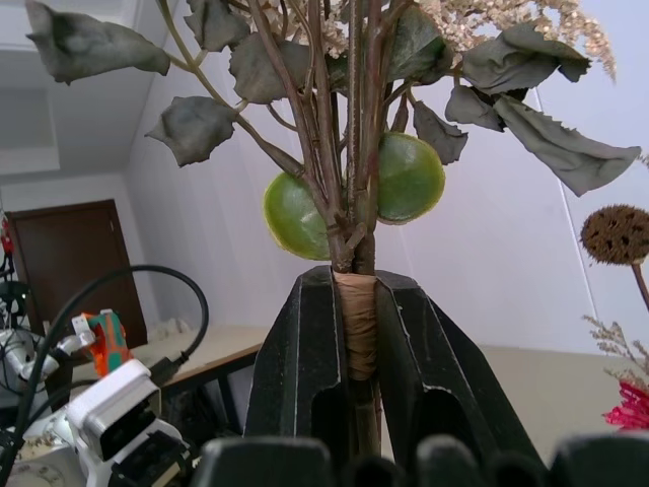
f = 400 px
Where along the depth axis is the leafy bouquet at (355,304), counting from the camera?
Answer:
about 0.086 m
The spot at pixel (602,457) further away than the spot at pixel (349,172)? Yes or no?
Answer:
no
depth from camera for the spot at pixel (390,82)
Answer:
about 0.101 m
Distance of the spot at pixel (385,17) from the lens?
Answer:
about 0.093 m
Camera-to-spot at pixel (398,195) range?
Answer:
about 0.098 m
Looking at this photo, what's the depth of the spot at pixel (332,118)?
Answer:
about 0.096 m
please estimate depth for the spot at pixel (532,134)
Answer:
about 0.107 m
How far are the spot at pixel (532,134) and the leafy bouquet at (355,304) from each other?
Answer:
about 0.069 m
